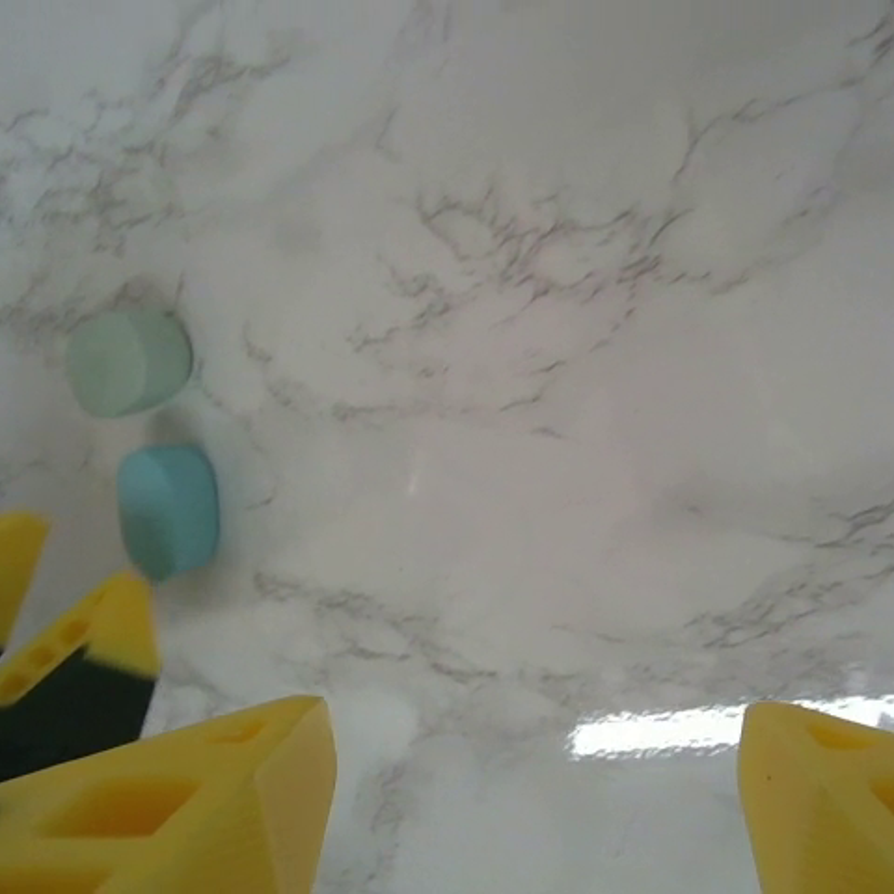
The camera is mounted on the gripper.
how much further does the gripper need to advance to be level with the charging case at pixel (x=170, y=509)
19.4 cm
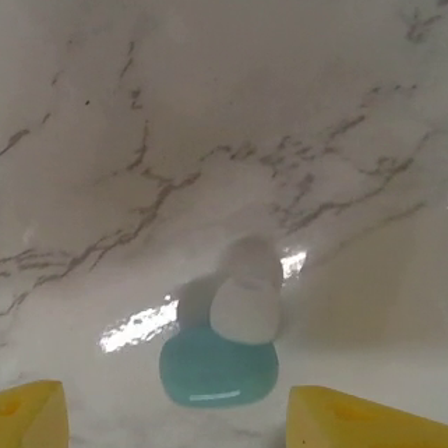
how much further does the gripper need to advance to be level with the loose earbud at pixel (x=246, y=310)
1.1 cm
